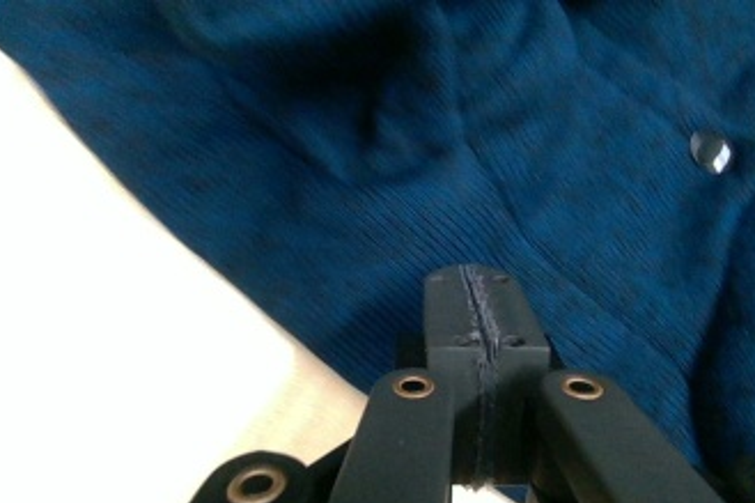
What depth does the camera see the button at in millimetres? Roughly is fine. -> 165 mm
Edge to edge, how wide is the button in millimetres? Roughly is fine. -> 15 mm
